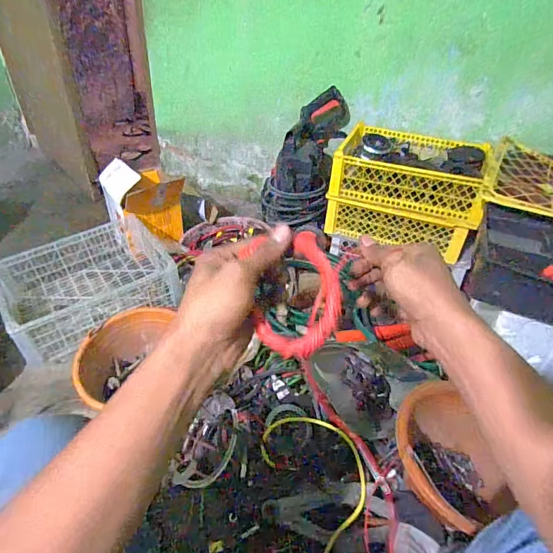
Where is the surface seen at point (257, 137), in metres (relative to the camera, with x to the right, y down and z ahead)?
(-0.071, -0.528, 1.499)

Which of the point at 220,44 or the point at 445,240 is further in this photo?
the point at 220,44

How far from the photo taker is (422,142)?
1.229 m

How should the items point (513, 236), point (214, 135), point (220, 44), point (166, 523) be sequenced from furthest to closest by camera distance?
1. point (214, 135)
2. point (220, 44)
3. point (513, 236)
4. point (166, 523)

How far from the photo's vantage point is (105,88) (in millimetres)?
2106

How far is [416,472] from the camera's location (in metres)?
0.621

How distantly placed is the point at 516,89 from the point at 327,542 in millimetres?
1169

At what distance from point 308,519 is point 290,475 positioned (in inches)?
3.27

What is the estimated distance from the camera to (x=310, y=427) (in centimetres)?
81.6

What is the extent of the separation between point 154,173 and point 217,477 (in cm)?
97.2

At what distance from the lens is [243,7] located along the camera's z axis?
1280 millimetres

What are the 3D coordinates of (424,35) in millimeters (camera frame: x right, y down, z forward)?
(427, -696, 1137)

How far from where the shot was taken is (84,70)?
2018 millimetres

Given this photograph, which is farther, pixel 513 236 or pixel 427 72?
pixel 427 72

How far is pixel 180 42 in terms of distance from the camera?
4.596 ft

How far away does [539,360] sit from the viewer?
85.9 centimetres

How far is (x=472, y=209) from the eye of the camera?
101.5cm

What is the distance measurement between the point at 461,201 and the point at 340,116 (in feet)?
1.675

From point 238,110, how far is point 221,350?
1.366 metres

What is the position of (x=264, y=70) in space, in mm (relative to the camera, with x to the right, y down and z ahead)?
(-43, -718, 1370)

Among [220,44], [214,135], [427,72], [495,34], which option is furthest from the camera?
[214,135]

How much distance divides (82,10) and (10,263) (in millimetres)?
1550
